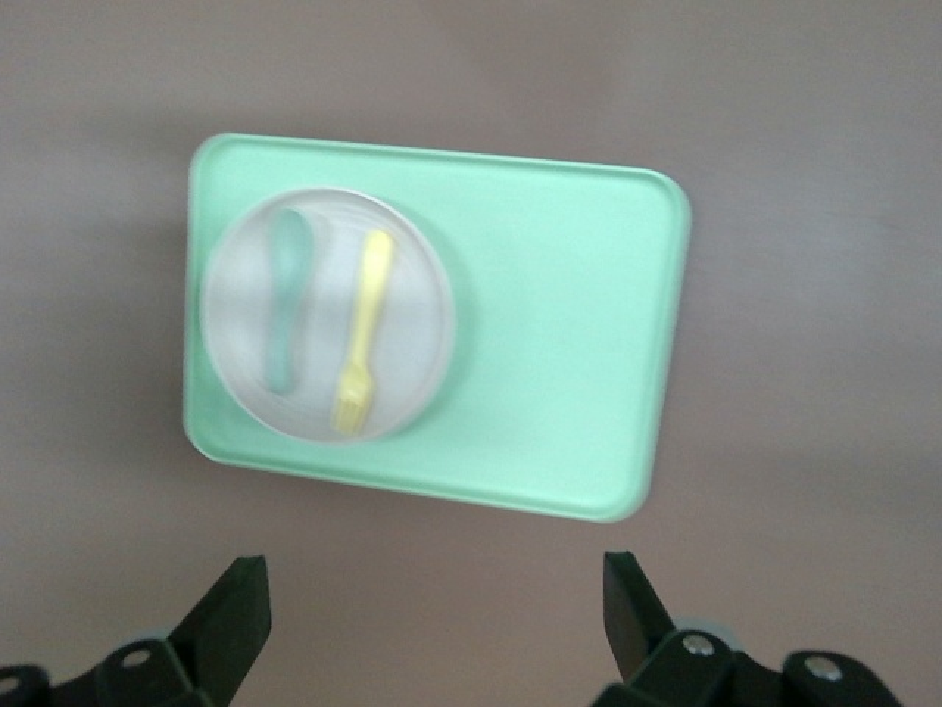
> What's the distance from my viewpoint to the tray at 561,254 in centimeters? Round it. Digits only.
42
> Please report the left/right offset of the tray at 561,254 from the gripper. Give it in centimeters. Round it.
right 8
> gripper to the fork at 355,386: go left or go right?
left
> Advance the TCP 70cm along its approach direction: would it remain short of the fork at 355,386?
Nope
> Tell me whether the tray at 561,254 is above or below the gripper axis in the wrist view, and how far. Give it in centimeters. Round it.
up 10
